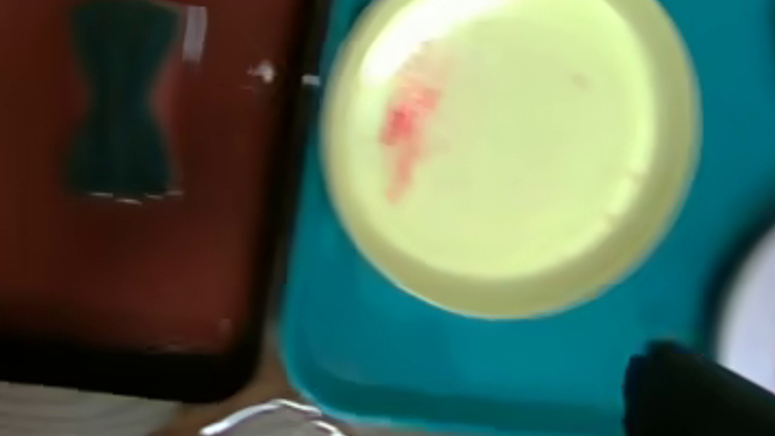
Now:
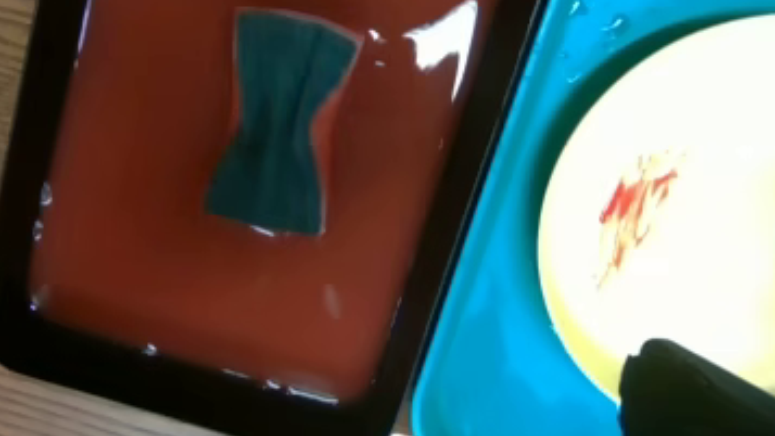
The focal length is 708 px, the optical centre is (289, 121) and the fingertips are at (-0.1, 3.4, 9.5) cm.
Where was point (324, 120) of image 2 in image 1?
[161, 88]
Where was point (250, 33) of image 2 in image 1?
[83, 17]
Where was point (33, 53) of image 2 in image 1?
out of view
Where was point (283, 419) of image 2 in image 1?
[161, 373]
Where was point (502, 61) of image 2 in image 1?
[308, 18]
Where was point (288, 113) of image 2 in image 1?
[127, 86]
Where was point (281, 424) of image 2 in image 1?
[159, 377]
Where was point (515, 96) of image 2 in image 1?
[323, 46]
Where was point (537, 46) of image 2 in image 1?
[336, 2]
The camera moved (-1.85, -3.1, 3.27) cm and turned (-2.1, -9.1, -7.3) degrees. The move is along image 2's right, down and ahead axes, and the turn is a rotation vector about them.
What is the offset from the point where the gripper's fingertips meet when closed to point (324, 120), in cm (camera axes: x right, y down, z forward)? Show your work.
Same point in image 1: (161, 88)
Lens distortion: small
Corrected for the turn = (161, 88) rotated by (2.1, 9.1, 7.3) degrees = (281, 54)
Parallax in y = 54 − 120 = -66 px
Pixels from centre = 54 − 121 = -67 px
Depth = (focal length × move down − pixels from centre × move ahead) ÷ parallax = (708 × (-3.1) − (-67) × 3.27) ÷ (-66) = (-2194.8 − (-219.09)) ÷ (-66) = -1975.71 ÷ (-66) = 29.9 cm
Right of the camera = (x − centre x) × depth ÷ focal length = (324 − 289) × 29.9 ÷ 708 = 1.5 cm
Down from the camera = (y − centre y) × depth ÷ focal length = (120 − 121) × 29.9 ÷ 708 = 0.0 cm
Offset = (right, down, depth) − fingertips = (1.5, 0.0, 29.9) − (-0.1, 3.4, 9.5) = (1.6, -3.4, 20.4) cm
Between the fingers? no
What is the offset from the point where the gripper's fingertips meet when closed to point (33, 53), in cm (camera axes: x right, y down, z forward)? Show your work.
Same point in image 1: out of view, so can't triangulate
Estimated depth ≈ 29.9 cm
Right of the camera = (x − centre x) × depth ÷ focal length = (33 − 289) × 29.9 ÷ 708 = -10.8 cm
Down from the camera = (y − centre y) × depth ÷ focal length = (53 − 121) × 29.9 ÷ 708 = -2.9 cm
Offset = (right, down, depth) − fingertips = (-10.8, -2.9, 29.9) − (-0.1, 3.4, 9.5) = (-10.7, -6.3, 20.4) cm
Between the fingers? no
